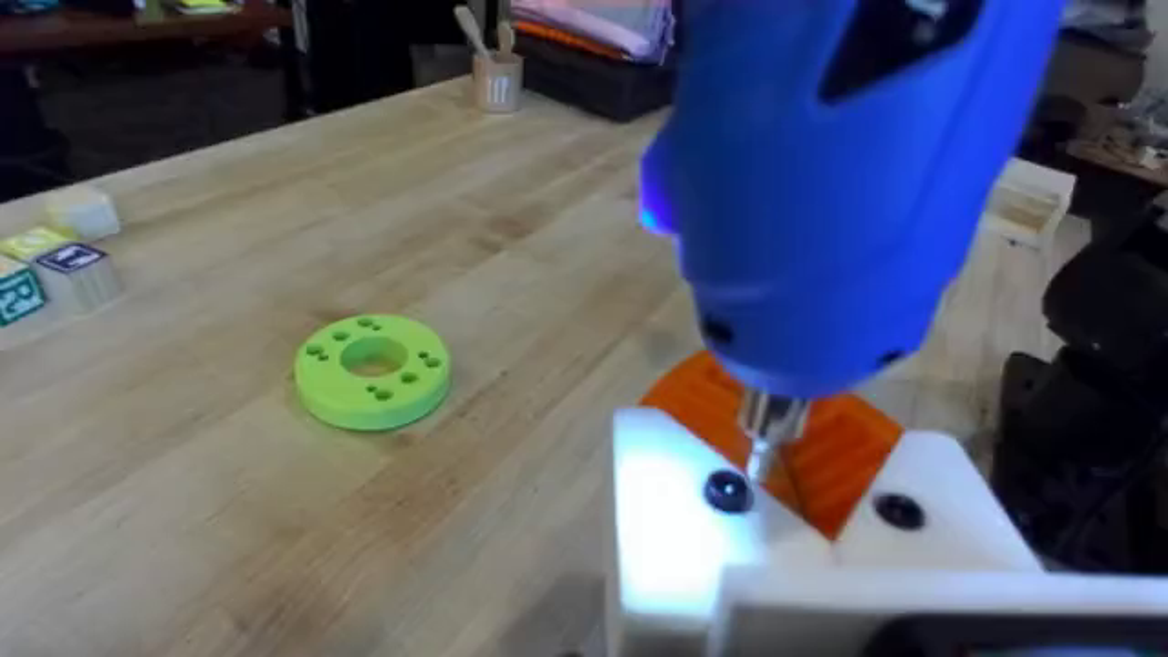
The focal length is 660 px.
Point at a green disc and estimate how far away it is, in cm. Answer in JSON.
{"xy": [375, 358], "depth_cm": 40.3}
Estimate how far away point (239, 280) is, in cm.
46.8
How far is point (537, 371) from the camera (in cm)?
42.7
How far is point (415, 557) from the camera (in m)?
0.31
